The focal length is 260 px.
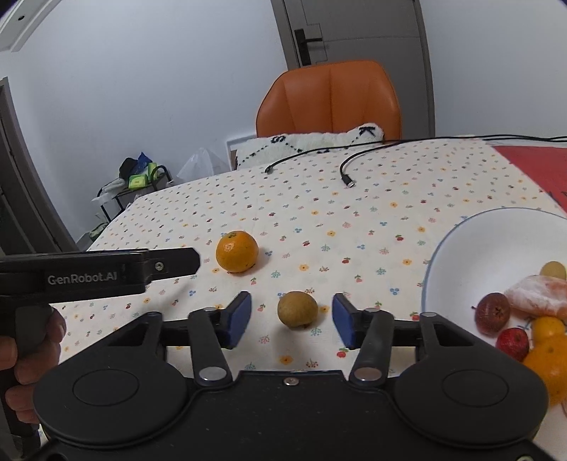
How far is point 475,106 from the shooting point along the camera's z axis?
0.94 metres

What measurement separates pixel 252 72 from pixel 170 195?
1294 mm

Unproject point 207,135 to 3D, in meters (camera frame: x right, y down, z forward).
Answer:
(-0.561, -0.664, 1.631)

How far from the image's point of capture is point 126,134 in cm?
160.5

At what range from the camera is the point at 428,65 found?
1.24 m

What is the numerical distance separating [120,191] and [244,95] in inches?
45.02

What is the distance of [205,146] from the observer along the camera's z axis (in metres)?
1.67

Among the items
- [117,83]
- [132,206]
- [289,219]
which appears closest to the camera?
[289,219]

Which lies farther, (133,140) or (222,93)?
(133,140)

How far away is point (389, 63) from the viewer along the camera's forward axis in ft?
4.22

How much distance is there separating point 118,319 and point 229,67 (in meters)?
1.61

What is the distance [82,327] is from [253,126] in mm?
1589

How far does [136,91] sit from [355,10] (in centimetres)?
152.0

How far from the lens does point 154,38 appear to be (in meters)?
1.20

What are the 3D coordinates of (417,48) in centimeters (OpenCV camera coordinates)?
(77.6, -114.4, 119.4)

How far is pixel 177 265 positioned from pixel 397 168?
319 mm

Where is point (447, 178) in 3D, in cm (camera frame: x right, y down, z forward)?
(20.6, -7.4, 30.2)

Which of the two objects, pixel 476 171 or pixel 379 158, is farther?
pixel 379 158

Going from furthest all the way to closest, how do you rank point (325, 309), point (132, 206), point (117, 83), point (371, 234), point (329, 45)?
1. point (117, 83)
2. point (329, 45)
3. point (132, 206)
4. point (371, 234)
5. point (325, 309)

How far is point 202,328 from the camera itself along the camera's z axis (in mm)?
81

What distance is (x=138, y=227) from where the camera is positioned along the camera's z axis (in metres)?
0.39

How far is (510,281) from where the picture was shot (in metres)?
0.15

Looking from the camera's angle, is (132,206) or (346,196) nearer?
(346,196)
